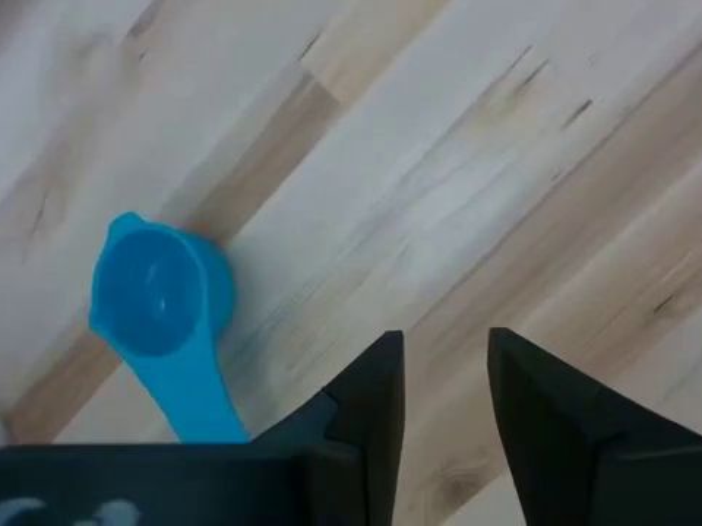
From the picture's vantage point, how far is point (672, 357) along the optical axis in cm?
18.5

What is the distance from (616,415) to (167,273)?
24.2 centimetres

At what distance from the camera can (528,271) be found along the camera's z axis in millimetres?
206

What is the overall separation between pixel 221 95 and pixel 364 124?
8.4 centimetres

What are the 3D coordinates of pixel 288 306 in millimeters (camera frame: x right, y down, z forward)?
(-31, 22, 247)

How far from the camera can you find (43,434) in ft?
0.99

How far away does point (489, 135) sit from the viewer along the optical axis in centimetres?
21.3

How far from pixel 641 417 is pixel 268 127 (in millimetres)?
228

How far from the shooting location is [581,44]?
0.20 m

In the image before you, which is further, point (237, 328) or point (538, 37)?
point (237, 328)

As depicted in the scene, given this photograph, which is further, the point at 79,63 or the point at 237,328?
the point at 79,63

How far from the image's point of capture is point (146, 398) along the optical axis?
0.908ft

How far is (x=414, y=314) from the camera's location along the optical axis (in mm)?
224

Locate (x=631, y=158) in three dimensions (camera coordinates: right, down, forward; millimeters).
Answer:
(120, -45, 192)

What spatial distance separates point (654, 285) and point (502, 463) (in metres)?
0.10

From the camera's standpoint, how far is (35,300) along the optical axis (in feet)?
1.00

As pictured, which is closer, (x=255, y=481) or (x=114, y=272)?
(x=255, y=481)

